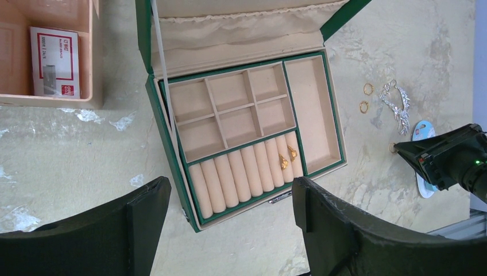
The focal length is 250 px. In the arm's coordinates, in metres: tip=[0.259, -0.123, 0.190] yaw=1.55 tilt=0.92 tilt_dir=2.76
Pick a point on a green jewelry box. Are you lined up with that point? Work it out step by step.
Green jewelry box: pixel (239, 85)
Spot straight below the gripper: (190, 165)
Offset right in the picture ≈ 0.059 m
Offset up in the picture ≈ 0.090 m
Picture right, in the arm's axes = (cos(yaw), sin(yaw)) = (cos(1.55), sin(1.55)) = (0.021, 1.000)
Picture up, in the arm's axes = (-sin(yaw), cos(yaw)) = (-1.000, 0.021)
Move = offset right × picture right + offset up × picture up = 0.059 × (0.021, 1.000) + 0.090 × (-1.000, 0.021) = (-0.089, 0.061) m
Target = tip + move = (0.259, -0.123) + (-0.089, 0.061) = (0.170, -0.062) m
Length of the move = √((-0.089)² + 0.061²) = 0.108 m
Lined up (within 0.02 m)? 0.108 ≥ 0.02, so no
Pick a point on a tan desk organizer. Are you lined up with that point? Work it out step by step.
Tan desk organizer: pixel (65, 14)
Spot straight below the gripper: (190, 165)
Offset right in the picture ≈ -0.113 m
Offset up in the picture ≈ 0.141 m
Picture right, in the arm's axes = (cos(yaw), sin(yaw)) = (cos(1.55), sin(1.55)) = (0.021, 1.000)
Picture up, in the arm's axes = (-sin(yaw), cos(yaw)) = (-1.000, 0.021)
Move = offset right × picture right + offset up × picture up = -0.113 × (0.021, 1.000) + 0.141 × (-1.000, 0.021) = (-0.143, -0.110) m
Target = tip + move = (0.259, -0.123) + (-0.143, -0.110) = (0.116, -0.233) m
Length of the move = √((-0.143)² + (-0.110)²) = 0.180 m
Lined up (within 0.02 m)? 0.180 ≥ 0.02, so no
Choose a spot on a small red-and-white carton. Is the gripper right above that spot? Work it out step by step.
Small red-and-white carton: pixel (53, 42)
Spot straight below the gripper: (190, 165)
Offset right in the picture ≈ -0.126 m
Offset up in the picture ≈ 0.118 m
Picture right, in the arm's axes = (cos(yaw), sin(yaw)) = (cos(1.55), sin(1.55)) = (0.021, 1.000)
Picture up, in the arm's axes = (-sin(yaw), cos(yaw)) = (-1.000, 0.021)
Move = offset right × picture right + offset up × picture up = -0.126 × (0.021, 1.000) + 0.118 × (-1.000, 0.021) = (-0.121, -0.124) m
Target = tip + move = (0.259, -0.123) + (-0.121, -0.124) = (0.138, -0.247) m
Length of the move = √((-0.121)² + (-0.124)²) = 0.173 m
Lined up (within 0.02 m)? 0.173 ≥ 0.02, so no
